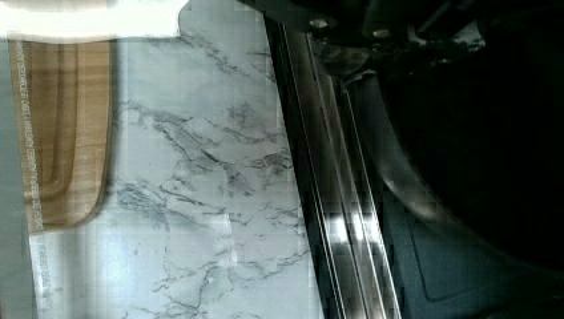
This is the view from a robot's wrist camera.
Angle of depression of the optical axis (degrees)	72 deg
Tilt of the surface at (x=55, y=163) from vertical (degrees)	88 deg
